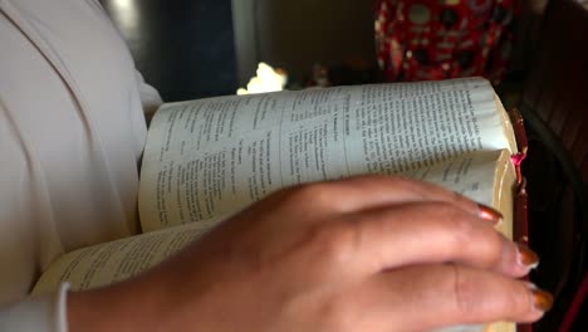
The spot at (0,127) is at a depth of 19.4 in.
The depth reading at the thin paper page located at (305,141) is 21.0 in.
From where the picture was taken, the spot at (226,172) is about 21.3 in away.
